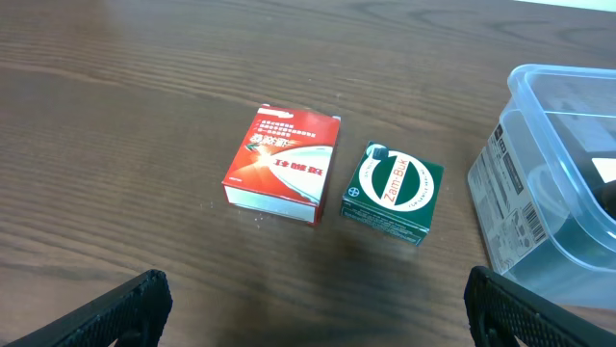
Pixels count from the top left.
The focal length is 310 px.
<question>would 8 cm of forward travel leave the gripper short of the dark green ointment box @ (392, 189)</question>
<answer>Yes.</answer>
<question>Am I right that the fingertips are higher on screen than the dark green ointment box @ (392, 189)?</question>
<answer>No.</answer>
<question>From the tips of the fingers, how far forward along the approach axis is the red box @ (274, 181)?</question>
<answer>Something like 12.7 cm.</answer>
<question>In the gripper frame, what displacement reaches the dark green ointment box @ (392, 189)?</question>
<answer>You'd move 6.0 cm right, 3.7 cm down and 12.8 cm forward.</answer>
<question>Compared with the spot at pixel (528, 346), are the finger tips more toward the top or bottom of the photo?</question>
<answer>The finger tips are closer to the top edge than the spot at pixel (528, 346).</answer>
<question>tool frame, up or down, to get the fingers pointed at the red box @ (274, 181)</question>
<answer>For pointing at the red box @ (274, 181), the required vertical shift in the gripper's frame is down.</answer>
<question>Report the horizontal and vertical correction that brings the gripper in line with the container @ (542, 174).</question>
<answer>Correction is 12.2 cm right and 0.1 cm up.</answer>
